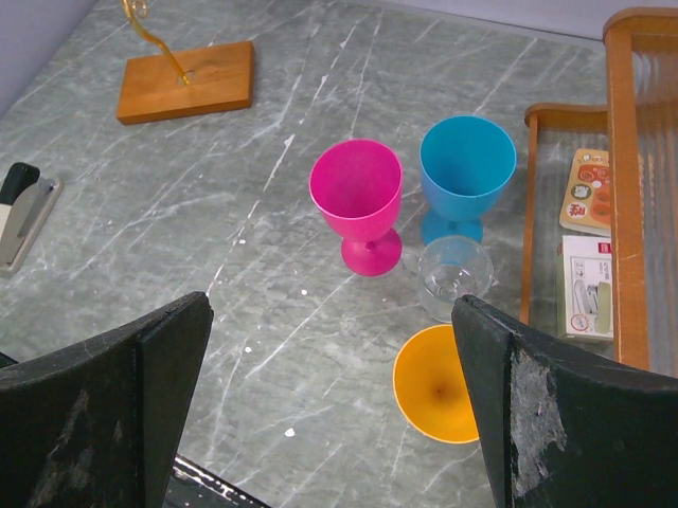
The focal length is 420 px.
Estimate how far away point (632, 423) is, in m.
0.060
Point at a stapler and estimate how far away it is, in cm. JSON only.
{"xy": [29, 196], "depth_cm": 58.2}
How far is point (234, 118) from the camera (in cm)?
62.7
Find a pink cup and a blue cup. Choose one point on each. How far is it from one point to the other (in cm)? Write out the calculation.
Pink cup: at (356, 177), depth ≈ 41.6 cm
Blue cup: at (467, 153), depth ≈ 41.4 cm
Difference across the image ≈ 11.3 cm
Depth difference = 41.6 - 41.4 = 0.2 cm
Distance = sqrt(difference across the image^2 + depth difference^2) = sqrt(11.3^2 + 0.2^2) = 11.3 cm
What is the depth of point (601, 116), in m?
0.515
